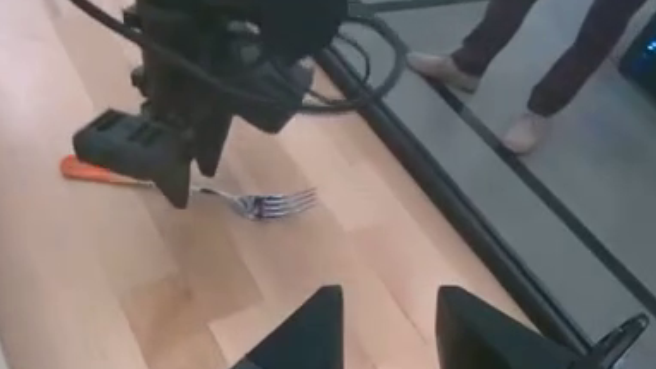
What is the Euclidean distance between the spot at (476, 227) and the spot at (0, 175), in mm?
About 391 mm.
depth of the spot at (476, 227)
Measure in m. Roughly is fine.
Approximately 0.50 m.
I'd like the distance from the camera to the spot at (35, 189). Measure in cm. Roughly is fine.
Around 42 cm.
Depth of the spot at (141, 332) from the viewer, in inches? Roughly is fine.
Roughly 14 in from the viewpoint.
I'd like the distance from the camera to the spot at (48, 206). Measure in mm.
Maybe 411 mm.
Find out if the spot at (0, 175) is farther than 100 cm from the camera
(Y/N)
N
